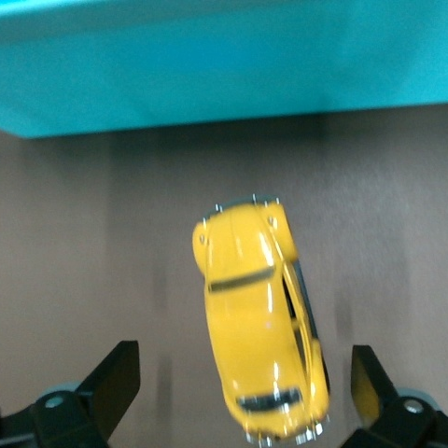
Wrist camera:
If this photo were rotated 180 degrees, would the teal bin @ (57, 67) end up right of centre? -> Yes
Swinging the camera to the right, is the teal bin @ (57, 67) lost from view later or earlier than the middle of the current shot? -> Earlier
